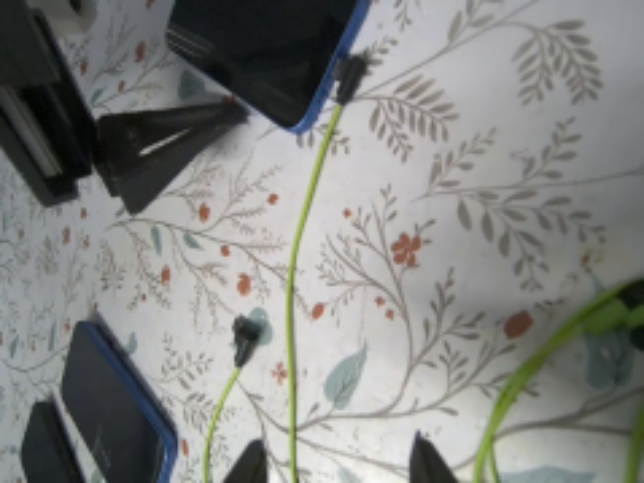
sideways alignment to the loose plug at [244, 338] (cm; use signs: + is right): -5
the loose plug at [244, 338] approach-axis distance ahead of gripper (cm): 8
